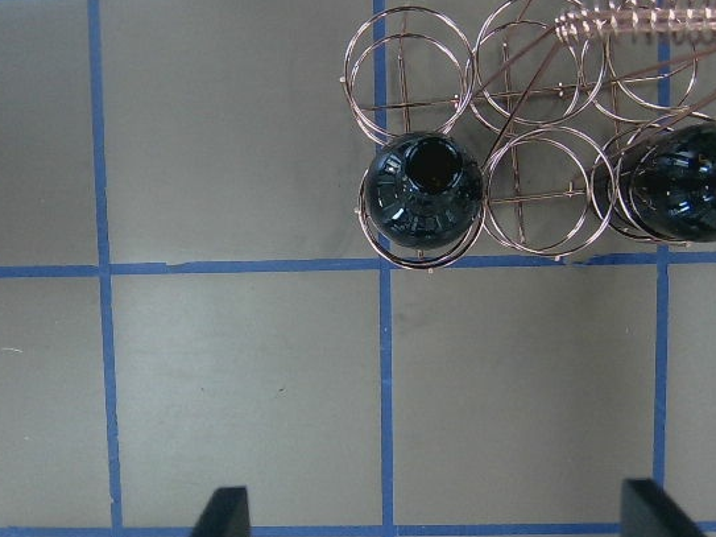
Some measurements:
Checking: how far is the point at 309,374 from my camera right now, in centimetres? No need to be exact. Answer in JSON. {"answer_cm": 54}
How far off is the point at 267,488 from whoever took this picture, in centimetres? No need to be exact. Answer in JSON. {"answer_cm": 55}
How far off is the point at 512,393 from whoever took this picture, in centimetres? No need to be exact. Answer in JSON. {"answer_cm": 53}
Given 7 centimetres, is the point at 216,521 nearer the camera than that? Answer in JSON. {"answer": false}
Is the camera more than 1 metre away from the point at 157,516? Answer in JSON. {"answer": false}
